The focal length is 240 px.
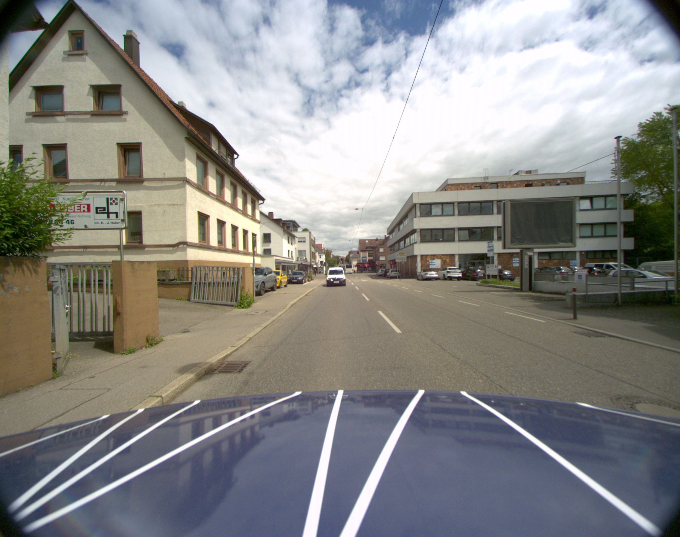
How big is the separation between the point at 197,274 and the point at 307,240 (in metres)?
49.2

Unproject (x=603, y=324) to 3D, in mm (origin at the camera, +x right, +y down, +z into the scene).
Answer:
(7155, 1463, 6529)

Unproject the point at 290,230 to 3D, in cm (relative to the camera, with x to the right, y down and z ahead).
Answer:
(-1095, -868, 5084)

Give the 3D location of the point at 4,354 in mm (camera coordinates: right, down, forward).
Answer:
(-3854, 950, 2732)

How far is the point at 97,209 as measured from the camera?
172 inches

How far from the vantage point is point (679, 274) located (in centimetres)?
759

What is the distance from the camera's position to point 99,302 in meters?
4.92

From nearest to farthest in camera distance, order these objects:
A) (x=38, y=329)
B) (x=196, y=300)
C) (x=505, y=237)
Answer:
(x=38, y=329), (x=196, y=300), (x=505, y=237)

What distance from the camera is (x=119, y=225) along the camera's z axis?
438 centimetres

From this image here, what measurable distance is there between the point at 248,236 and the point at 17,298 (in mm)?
15792

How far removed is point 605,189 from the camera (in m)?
31.2

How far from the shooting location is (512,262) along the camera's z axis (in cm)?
3287

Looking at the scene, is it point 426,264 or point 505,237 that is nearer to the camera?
point 505,237

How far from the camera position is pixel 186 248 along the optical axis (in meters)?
10.7

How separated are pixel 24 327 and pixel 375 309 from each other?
878 centimetres

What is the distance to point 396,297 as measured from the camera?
44.8 feet

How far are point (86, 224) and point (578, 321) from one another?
11794 millimetres

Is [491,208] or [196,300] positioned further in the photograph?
[491,208]

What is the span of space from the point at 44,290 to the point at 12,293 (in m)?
0.37

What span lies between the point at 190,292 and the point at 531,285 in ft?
57.8

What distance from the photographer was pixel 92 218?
436 centimetres

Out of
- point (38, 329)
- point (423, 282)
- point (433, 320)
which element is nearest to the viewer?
point (38, 329)

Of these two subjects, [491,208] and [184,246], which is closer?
[184,246]
